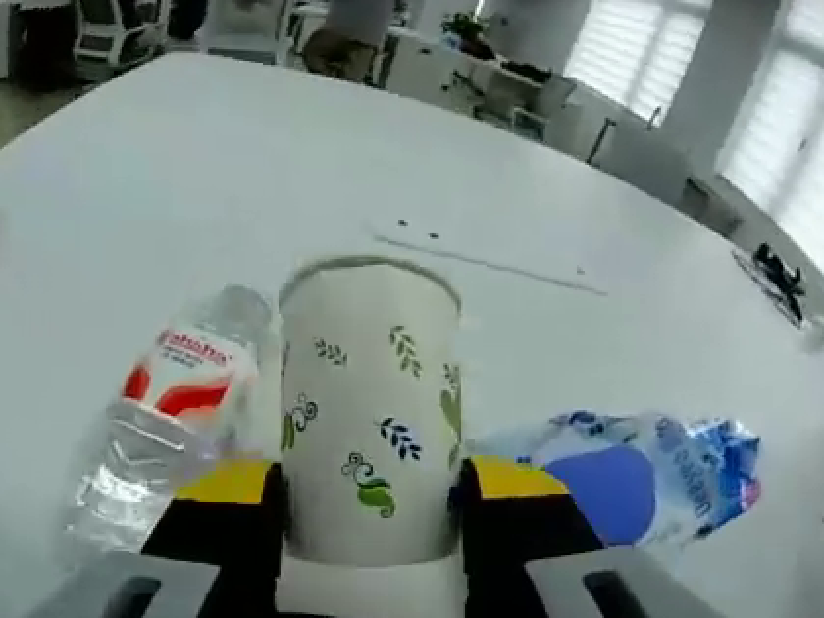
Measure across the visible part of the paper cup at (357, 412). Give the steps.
Physical size ≈ 4.6 cm
Edges: (283, 412), (462, 412)
Apparent size = 462 - 283 = 179 px
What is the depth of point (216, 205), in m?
0.349
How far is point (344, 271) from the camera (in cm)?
10.5
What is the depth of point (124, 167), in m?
0.355
